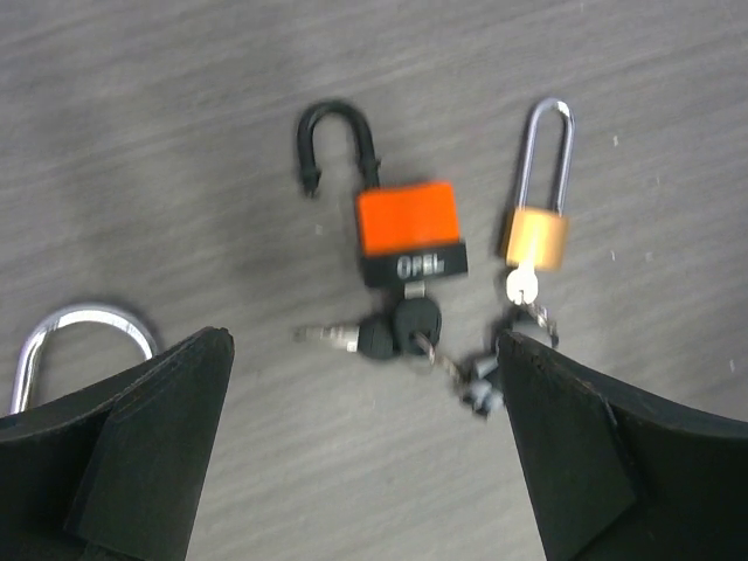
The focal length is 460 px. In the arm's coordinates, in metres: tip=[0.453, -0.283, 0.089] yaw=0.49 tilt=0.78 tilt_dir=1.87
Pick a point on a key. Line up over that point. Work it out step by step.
Key: at (416, 314)
Going straight down, the gripper lands at: (339, 304)
Error right in the image ≈ 0.033 m
Error up in the image ≈ -0.003 m
Image right, in the arm's axes = (cos(yaw), sin(yaw)) = (cos(0.49), sin(0.49)) = (0.882, 0.471)
Image up, in the arm's axes = (-sin(yaw), cos(yaw)) = (-0.471, 0.882)
Move = error right × image right + error up × image up = 0.033 × (0.882, 0.471) + (-0.003) × (-0.471, 0.882) = (0.031, 0.013) m
New position = tip + move = (0.453, -0.283) + (0.031, 0.013) = (0.484, -0.270) m
Length of the move = √(0.031² + 0.013²) = 0.034 m
Lined up before moving (within 0.02 m)? 0.034 ≥ 0.02, so no
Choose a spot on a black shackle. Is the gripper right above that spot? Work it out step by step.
Black shackle: at (310, 174)
Going straight down, the gripper lands at: (339, 304)
Error right in the image ≈ -0.013 m
Error up in the image ≈ 0.059 m
Image right, in the arm's axes = (cos(yaw), sin(yaw)) = (cos(0.49), sin(0.49)) = (0.882, 0.471)
Image up, in the arm's axes = (-sin(yaw), cos(yaw)) = (-0.471, 0.882)
Move = error right × image right + error up × image up = -0.013 × (0.882, 0.471) + 0.059 × (-0.471, 0.882) = (-0.039, 0.046) m
New position = tip + move = (0.453, -0.283) + (-0.039, 0.046) = (0.414, -0.237) m
Length of the move = √((-0.039)² + 0.046²) = 0.060 m
Lined up (within 0.02 m)? 0.060 ≥ 0.02, so no
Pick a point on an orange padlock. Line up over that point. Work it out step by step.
Orange padlock: at (409, 227)
Going straight down, the gripper lands at: (339, 304)
Error right in the image ≈ 0.028 m
Error up in the image ≈ 0.036 m
Image right, in the arm's axes = (cos(yaw), sin(yaw)) = (cos(0.49), sin(0.49)) = (0.882, 0.471)
Image up, in the arm's axes = (-sin(yaw), cos(yaw)) = (-0.471, 0.882)
Move = error right × image right + error up × image up = 0.028 × (0.882, 0.471) + 0.036 × (-0.471, 0.882) = (0.008, 0.045) m
New position = tip + move = (0.453, -0.283) + (0.008, 0.045) = (0.461, -0.238) m
Length of the move = √(0.008² + 0.045²) = 0.046 m
Lined up before moving (within 0.02 m)? 0.046 ≥ 0.02, so no
